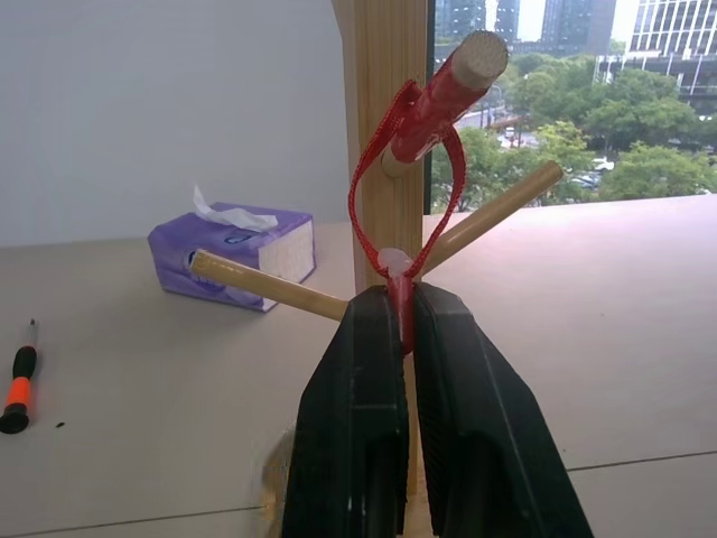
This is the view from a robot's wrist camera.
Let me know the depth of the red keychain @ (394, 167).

12.5 cm

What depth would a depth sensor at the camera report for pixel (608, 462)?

23.4 cm

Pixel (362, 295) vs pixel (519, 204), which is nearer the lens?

Pixel (362, 295)

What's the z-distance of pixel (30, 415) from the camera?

29.2 cm

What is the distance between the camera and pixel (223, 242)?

40.4 cm

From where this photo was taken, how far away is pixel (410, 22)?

12.2 cm

